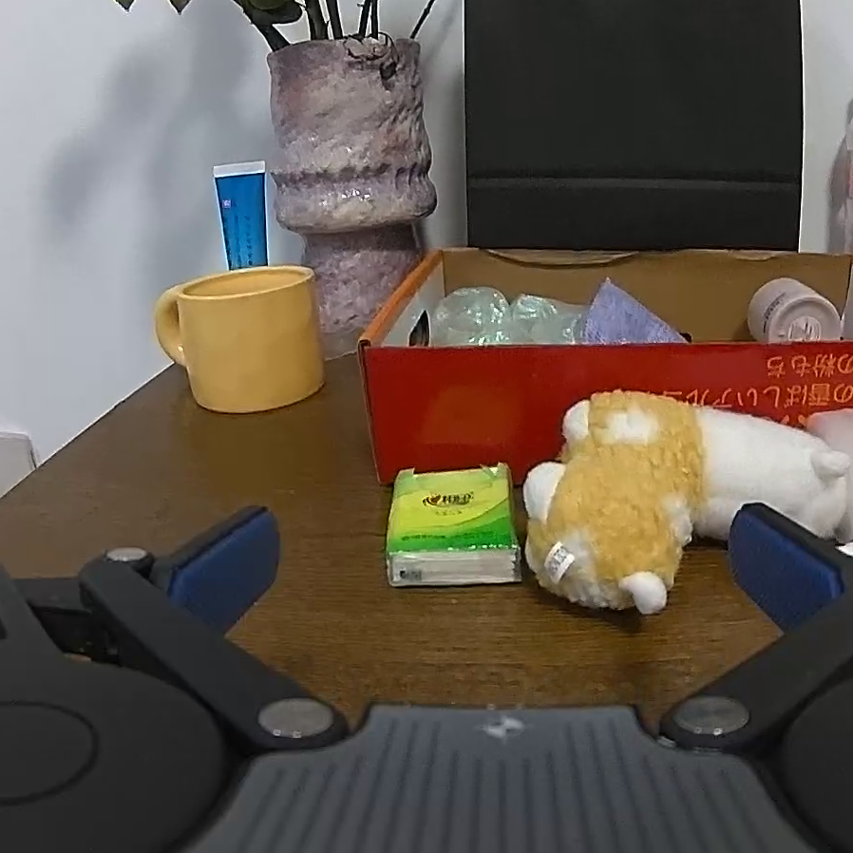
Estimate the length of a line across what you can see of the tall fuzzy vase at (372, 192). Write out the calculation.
Physical size: about 12.9 cm
Opposite edges: (274, 204), (433, 186)
Apparent size = sqrt((433 - 274)^2 + (204 - 186)^2) = 160 px
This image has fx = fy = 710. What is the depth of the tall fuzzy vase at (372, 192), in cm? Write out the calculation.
Distance from the camera = focal length * physical size / apparent size = 710 * 12.9 / 160 = 57.2 cm
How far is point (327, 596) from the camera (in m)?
0.26
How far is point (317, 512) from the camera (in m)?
0.32
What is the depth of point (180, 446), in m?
0.39
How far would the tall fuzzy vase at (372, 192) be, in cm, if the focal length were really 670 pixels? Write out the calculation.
Distance from the camera = focal length * physical size / apparent size = 670 * 12.9 / 160 = 54.0 cm
